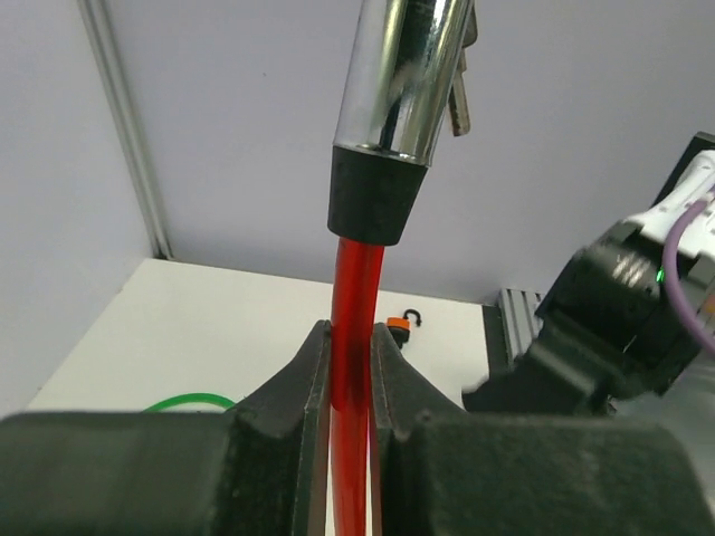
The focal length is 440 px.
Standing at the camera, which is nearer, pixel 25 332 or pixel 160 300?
pixel 25 332

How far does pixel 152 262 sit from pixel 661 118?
3.096 feet

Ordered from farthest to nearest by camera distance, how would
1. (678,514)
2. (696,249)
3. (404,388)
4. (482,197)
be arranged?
1. (482,197)
2. (696,249)
3. (404,388)
4. (678,514)

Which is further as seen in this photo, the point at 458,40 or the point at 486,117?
the point at 486,117

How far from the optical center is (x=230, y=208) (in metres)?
0.865

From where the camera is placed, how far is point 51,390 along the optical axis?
25.94 inches

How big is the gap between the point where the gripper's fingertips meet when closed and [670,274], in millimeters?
203

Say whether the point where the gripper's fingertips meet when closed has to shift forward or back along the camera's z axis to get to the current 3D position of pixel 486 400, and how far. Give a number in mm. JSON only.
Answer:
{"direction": "forward", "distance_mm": 95}

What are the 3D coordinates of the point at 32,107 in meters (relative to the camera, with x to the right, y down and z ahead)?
(-0.437, -0.222, 0.573)

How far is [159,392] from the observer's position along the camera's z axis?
0.672m

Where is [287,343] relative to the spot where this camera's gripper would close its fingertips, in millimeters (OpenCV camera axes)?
(-124, 104, 617)

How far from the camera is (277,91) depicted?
700 millimetres

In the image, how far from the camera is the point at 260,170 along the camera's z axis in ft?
2.625

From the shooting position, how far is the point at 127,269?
84.6 cm

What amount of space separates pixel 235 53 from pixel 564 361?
2.165 feet

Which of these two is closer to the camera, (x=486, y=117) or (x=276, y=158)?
(x=486, y=117)

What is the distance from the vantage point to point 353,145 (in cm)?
9.4

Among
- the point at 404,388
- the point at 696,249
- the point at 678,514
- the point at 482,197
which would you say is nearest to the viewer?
the point at 678,514

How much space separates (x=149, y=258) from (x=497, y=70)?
0.748 m

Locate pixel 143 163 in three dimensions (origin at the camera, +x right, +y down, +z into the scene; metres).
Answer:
(-0.405, -0.206, 0.805)

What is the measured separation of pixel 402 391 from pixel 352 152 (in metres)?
0.051

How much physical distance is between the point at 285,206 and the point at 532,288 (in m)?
0.532

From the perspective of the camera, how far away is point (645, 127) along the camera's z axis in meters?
0.655

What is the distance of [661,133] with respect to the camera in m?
0.657

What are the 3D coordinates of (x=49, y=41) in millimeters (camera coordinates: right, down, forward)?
(-422, -315, 583)

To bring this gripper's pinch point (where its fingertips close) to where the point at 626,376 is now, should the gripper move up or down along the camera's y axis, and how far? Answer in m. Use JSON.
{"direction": "down", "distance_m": 0.041}

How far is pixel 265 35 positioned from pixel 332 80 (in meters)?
0.118
